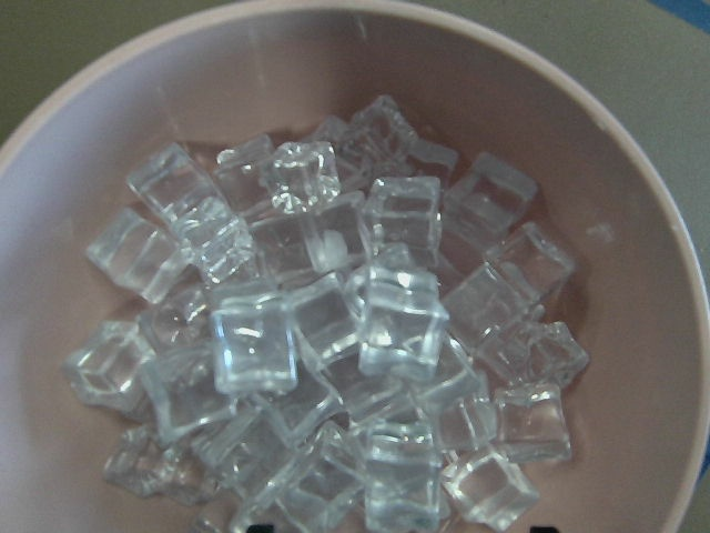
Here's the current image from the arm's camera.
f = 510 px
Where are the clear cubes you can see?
The clear cubes are piled inside the round bowl.
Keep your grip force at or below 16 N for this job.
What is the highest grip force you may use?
16 N
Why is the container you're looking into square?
It isn't square; the container has a round rim.
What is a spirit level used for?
A spirit level is used to check whether a surface is perfectly horizontal or vertical.
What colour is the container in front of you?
The container is pale pink.
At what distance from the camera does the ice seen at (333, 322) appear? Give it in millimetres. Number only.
157
